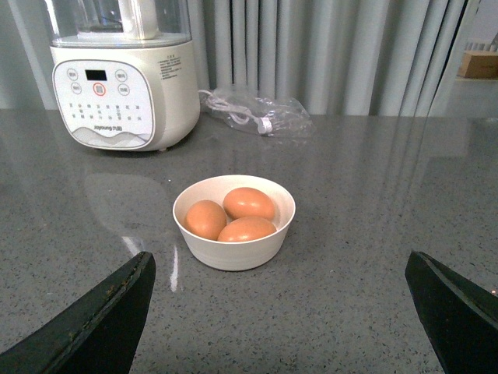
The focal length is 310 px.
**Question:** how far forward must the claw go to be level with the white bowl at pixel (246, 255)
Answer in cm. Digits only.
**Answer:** 13.2

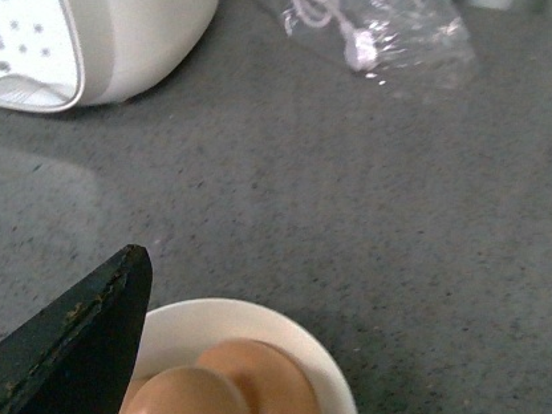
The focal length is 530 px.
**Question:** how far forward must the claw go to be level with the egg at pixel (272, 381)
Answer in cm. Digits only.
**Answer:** 5.9

